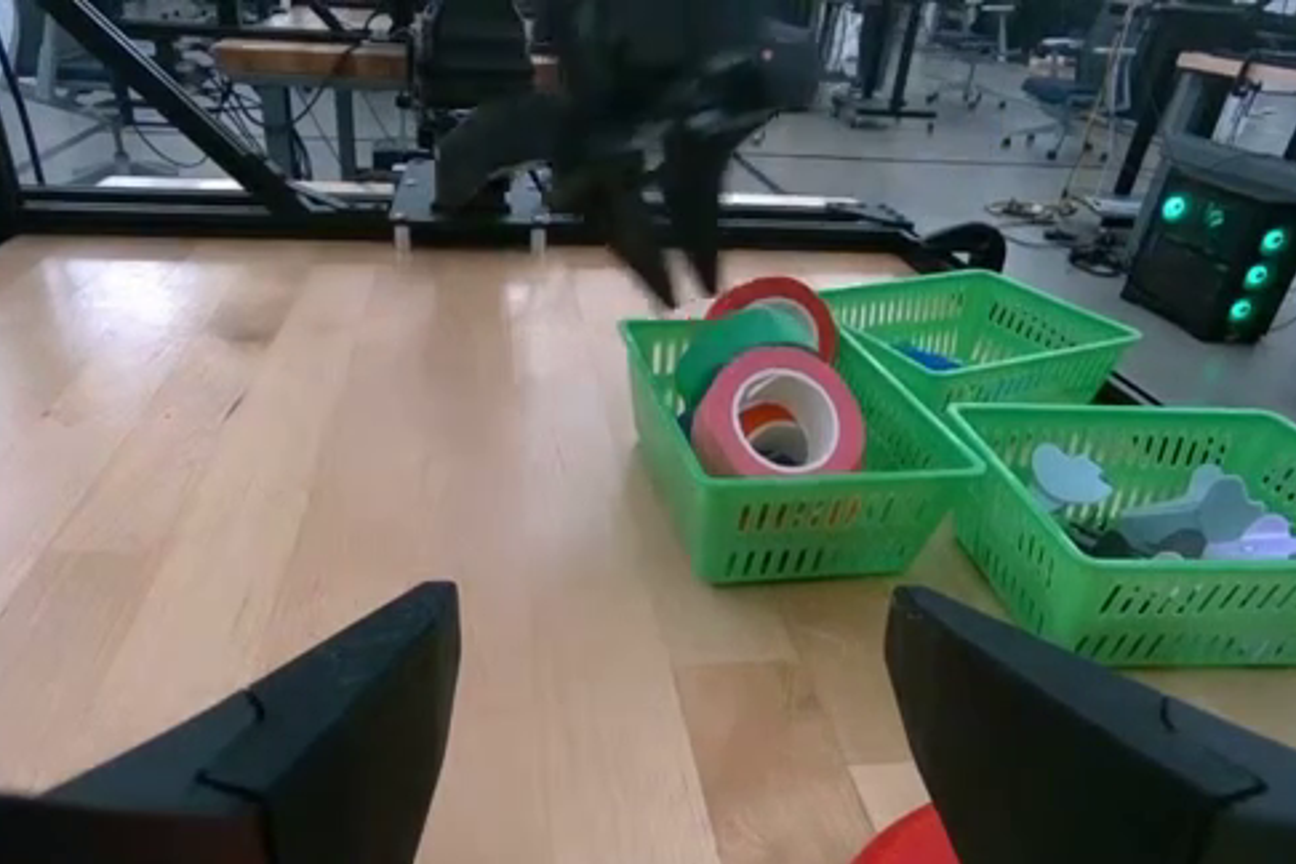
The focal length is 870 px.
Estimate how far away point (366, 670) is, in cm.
7.8
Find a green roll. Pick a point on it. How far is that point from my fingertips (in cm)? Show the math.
Where the fingertips would meet: pixel (688, 629), depth ≈ 10.9 cm
Green roll: pixel (756, 329), depth ≈ 36.1 cm
Ahead = object depth − fingertip depth = 36.1 − 10.9 = 25.2 cm
Right of the fingertips ≈ 5.3 cm
Down from the fingertips ≈ -8.2 cm
Total distance = √(ahead² + right² + down²) = √(25.2² + 5.3² + (-8.2)²) = 27.0 cm
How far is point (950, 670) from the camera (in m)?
0.089
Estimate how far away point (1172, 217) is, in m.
2.686
